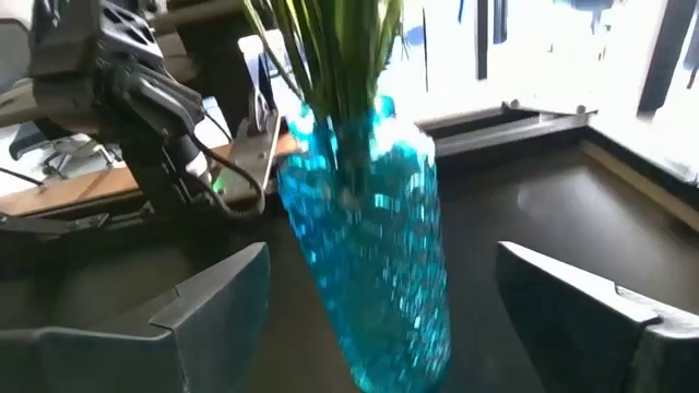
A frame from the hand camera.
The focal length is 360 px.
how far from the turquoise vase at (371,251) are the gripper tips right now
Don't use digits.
twelve millimetres
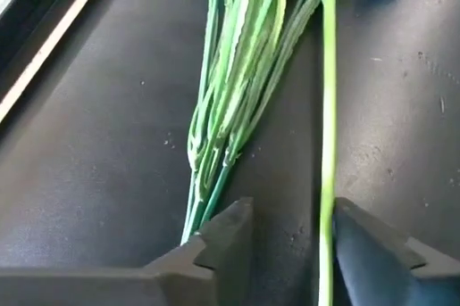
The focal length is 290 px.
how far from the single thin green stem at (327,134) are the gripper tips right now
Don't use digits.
thirty-two millimetres
